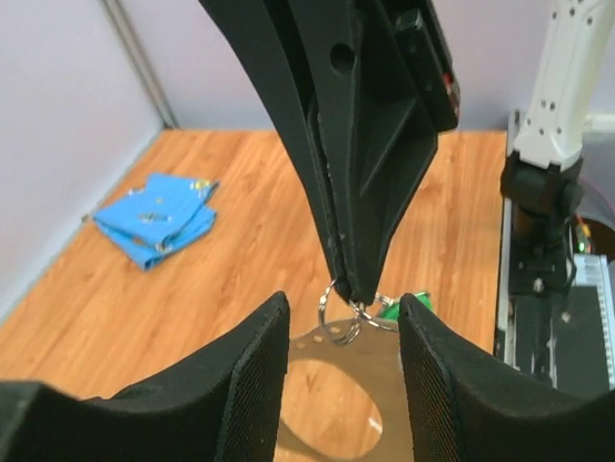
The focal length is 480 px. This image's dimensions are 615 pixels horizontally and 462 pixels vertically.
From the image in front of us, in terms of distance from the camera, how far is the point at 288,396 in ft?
1.83

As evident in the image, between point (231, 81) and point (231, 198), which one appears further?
point (231, 81)

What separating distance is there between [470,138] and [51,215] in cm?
73.7

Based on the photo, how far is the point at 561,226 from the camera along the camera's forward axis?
57.1 centimetres

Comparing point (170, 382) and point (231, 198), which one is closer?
point (170, 382)

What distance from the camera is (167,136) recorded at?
1.04 m

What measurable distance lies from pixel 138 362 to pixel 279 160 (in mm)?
428

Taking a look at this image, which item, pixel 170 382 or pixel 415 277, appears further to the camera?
pixel 415 277

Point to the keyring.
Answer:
(323, 310)

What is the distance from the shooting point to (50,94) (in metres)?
0.84

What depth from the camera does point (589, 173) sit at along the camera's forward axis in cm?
70.1

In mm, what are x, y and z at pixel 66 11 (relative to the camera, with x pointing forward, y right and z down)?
(855, -413, -376)

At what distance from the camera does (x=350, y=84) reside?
0.15m

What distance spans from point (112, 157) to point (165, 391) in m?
0.98

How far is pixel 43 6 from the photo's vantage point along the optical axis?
816 millimetres

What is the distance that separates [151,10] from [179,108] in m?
0.21

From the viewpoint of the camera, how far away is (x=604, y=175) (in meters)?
0.69

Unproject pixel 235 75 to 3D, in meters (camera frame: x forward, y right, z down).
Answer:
(0.975, -0.142, -0.311)
